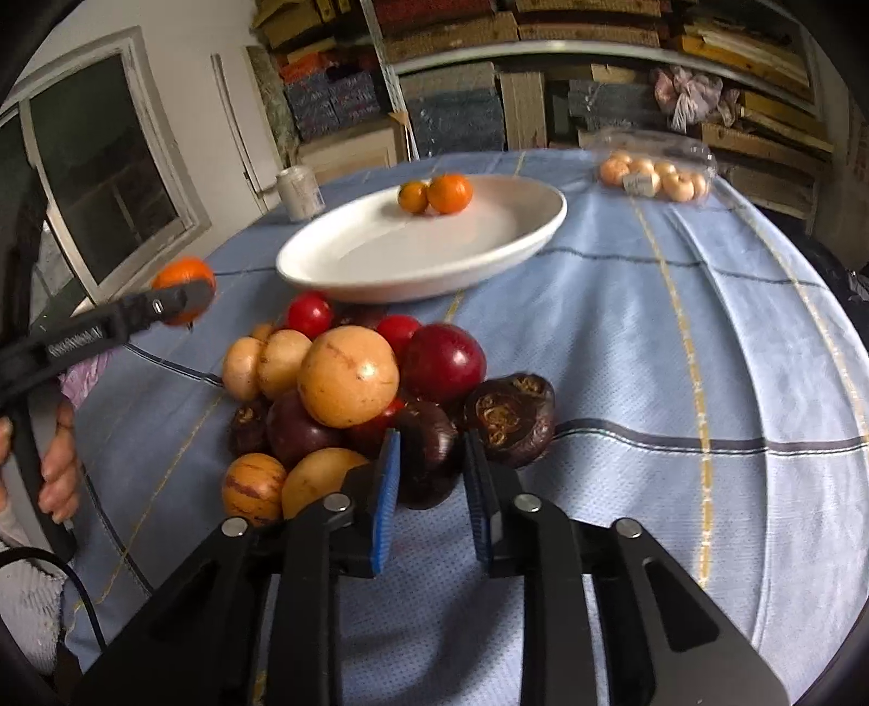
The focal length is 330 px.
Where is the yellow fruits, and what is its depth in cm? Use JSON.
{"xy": [348, 375], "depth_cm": 12.4}
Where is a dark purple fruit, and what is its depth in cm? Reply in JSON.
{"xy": [429, 459], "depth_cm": 11.5}
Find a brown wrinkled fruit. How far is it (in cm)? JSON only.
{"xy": [511, 418], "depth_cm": 13.2}
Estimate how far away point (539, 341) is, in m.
0.185
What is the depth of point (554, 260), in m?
0.237
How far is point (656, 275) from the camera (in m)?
0.203
